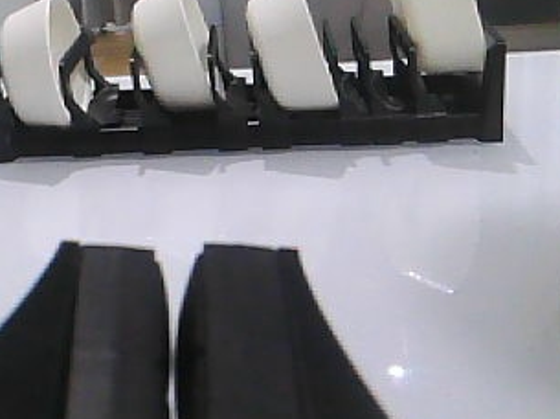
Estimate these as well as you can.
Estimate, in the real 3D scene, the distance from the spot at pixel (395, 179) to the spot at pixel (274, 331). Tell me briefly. Around 0.562 meters, point to point.
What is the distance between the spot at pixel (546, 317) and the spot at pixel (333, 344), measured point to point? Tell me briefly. roughly 0.417 meters
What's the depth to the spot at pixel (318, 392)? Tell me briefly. It's 0.090 meters away.
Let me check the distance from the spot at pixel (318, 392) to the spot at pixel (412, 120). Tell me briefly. Best guess: 0.623 meters.
